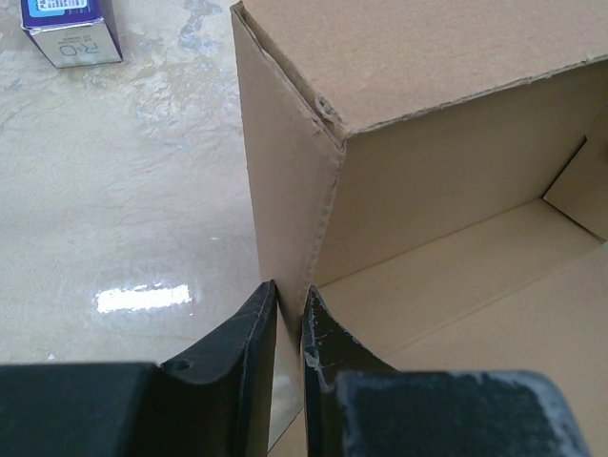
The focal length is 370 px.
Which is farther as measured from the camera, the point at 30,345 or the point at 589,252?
the point at 589,252

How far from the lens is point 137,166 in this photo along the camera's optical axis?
267mm

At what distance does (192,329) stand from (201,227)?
2.72 inches

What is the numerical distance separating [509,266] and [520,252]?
0.017m

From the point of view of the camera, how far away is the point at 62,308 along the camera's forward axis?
233 millimetres

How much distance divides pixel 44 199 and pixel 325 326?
0.241m

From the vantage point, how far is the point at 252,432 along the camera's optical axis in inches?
3.20

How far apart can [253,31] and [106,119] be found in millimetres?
221

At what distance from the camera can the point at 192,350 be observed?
0.275ft

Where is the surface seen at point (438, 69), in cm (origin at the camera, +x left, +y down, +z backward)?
(-3.4, -4.0, -9.3)

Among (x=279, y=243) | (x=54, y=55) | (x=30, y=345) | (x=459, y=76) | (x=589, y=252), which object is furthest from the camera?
(x=589, y=252)

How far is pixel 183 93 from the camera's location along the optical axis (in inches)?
11.36

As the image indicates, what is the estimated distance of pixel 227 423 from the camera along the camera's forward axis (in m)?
0.057

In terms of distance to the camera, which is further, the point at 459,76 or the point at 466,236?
the point at 466,236

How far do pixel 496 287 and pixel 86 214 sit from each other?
0.302 m

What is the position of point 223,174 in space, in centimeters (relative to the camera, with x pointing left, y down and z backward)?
(5.9, -4.0, -27.4)

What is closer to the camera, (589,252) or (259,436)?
(259,436)

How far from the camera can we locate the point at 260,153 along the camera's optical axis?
0.120 m

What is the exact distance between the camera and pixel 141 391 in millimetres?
35

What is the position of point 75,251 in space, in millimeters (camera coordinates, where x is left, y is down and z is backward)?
(150, 15, -244)

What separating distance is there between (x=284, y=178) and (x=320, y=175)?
0.082 feet

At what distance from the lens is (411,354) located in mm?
254

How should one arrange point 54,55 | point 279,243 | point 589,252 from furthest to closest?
1. point 589,252
2. point 54,55
3. point 279,243
